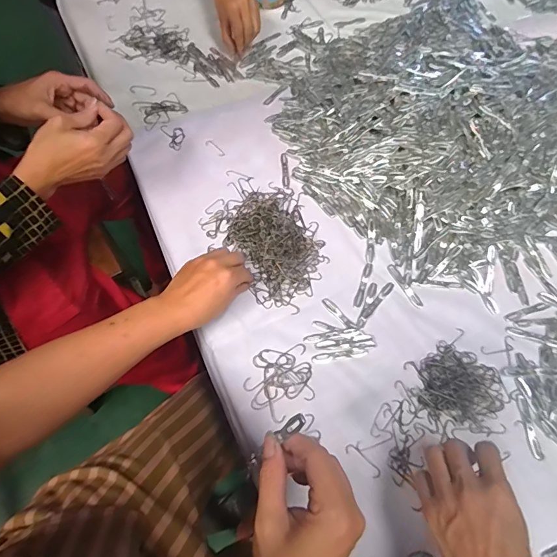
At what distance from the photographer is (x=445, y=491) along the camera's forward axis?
0.348 m

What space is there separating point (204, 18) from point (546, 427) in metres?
0.902

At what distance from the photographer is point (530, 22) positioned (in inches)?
33.12

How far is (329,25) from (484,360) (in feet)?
2.271

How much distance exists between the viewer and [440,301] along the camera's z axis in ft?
1.773

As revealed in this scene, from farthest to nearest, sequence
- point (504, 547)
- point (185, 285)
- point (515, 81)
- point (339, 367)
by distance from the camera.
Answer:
point (515, 81) → point (339, 367) → point (185, 285) → point (504, 547)

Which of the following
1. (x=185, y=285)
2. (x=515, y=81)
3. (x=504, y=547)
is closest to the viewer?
(x=504, y=547)

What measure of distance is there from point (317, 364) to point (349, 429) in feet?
0.267

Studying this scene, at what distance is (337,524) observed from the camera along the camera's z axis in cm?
25.6

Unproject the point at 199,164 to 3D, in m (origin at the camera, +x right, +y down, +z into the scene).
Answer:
(-0.123, -0.178, 0.624)

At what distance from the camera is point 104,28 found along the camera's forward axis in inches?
29.89

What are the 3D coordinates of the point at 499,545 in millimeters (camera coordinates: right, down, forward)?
(166, 200, 310)

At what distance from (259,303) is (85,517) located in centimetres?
30.4

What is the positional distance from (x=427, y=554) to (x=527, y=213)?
1.541ft

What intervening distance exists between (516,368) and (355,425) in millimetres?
218

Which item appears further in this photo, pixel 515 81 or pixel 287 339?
pixel 515 81

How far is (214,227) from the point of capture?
0.577 metres

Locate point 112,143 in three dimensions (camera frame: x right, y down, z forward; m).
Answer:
(-0.197, -0.160, 0.472)

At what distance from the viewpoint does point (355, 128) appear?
0.631m

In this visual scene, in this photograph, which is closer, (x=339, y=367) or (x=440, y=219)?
(x=339, y=367)

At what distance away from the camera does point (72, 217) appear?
26.46 inches

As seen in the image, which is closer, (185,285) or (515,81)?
(185,285)

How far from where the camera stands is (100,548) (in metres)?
0.392
